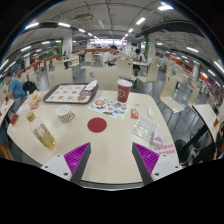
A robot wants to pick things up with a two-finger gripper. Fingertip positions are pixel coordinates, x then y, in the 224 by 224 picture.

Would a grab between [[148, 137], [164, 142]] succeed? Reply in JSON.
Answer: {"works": true}

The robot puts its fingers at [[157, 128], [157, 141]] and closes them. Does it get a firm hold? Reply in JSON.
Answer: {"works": false, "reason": "finger_hits_object"}

